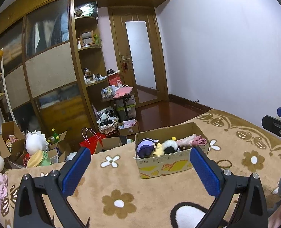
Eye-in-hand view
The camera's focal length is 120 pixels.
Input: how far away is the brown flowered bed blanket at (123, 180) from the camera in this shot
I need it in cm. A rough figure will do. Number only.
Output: 38
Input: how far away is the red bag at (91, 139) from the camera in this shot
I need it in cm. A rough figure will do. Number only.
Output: 95
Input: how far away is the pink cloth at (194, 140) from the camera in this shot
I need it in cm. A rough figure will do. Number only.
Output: 32
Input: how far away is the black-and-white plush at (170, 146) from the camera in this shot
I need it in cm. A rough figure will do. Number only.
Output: 39
